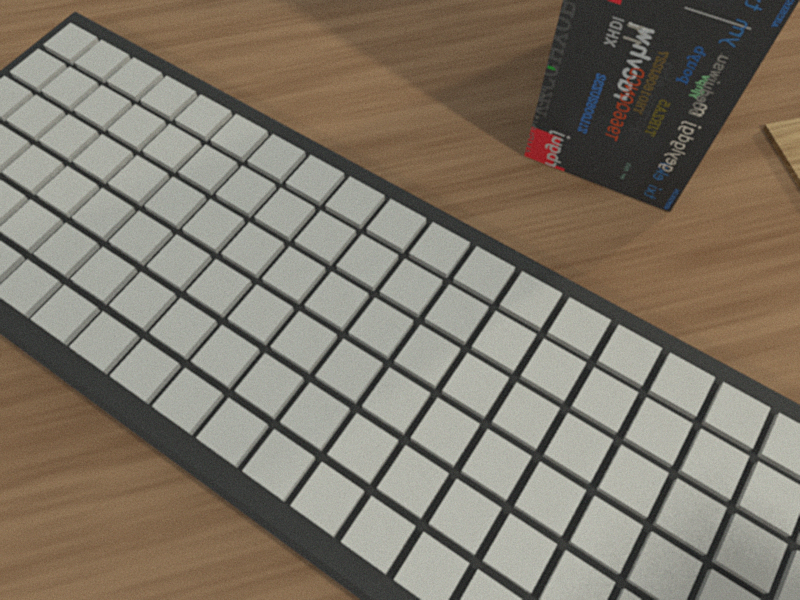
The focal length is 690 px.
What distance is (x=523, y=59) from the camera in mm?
322

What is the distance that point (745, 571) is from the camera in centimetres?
20.2

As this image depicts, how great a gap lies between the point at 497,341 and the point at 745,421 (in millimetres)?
83

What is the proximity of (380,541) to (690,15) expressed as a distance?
0.603 ft

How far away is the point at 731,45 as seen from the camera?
0.210 metres

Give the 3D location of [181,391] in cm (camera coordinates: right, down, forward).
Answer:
(-7.2, 3.0, 22.7)

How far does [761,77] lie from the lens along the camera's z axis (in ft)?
1.040

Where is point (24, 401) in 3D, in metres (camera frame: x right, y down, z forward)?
(-0.134, 0.036, 0.247)

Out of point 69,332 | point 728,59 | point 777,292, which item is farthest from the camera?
point 777,292

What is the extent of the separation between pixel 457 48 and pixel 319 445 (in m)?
0.203

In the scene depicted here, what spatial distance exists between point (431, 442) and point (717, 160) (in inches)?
7.11

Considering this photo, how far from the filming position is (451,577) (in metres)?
0.201

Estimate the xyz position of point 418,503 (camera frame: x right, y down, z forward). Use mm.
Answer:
(6, 62, 211)

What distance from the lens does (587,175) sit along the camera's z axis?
0.287 m

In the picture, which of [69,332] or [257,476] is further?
[69,332]

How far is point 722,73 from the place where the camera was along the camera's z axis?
220 millimetres

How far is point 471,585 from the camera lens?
0.657 feet

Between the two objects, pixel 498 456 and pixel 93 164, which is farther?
pixel 93 164

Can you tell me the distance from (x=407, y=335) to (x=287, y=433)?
0.052m

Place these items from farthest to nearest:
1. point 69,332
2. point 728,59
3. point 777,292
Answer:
point 777,292 → point 69,332 → point 728,59

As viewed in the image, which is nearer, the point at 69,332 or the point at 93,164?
the point at 69,332

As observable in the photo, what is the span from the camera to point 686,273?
270mm

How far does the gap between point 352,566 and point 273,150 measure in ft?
0.519
